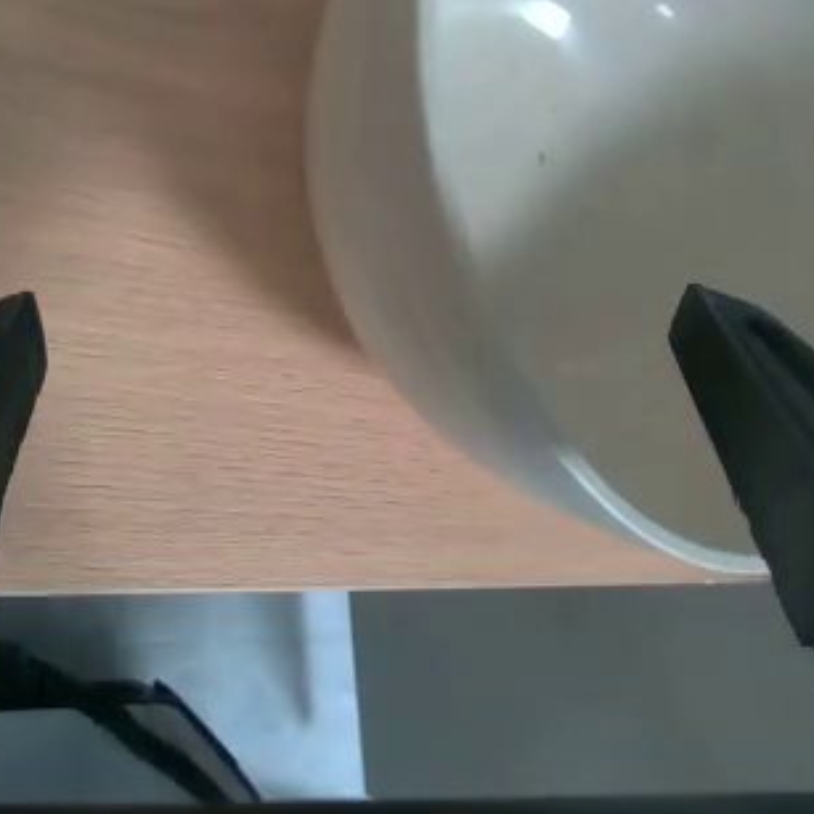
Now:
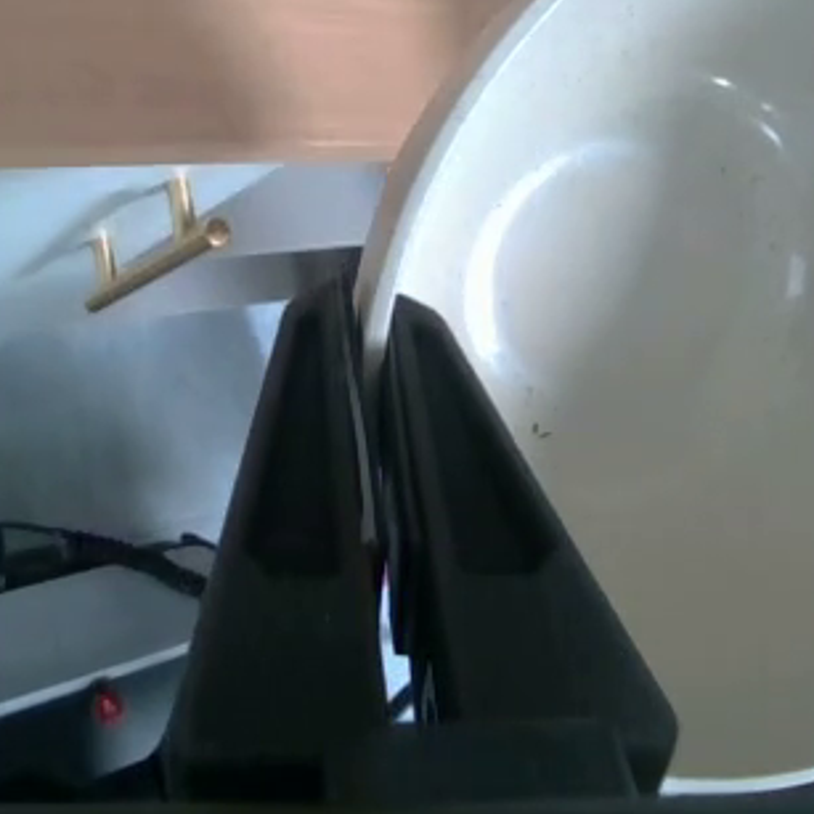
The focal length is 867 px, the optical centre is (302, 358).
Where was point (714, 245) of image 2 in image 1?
out of view
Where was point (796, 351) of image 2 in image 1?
out of view
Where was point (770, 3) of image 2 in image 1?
out of view
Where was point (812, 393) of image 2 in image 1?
out of view
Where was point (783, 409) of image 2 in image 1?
out of view
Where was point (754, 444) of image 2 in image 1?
out of view
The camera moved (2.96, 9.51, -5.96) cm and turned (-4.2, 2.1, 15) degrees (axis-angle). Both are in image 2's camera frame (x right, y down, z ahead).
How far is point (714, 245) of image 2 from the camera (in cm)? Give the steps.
In image 1: out of view, so can't triangulate
Depth by eye ≈ 17.4 cm
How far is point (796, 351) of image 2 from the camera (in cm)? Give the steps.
In image 1: out of view, so can't triangulate
Depth by eye ≈ 17.9 cm
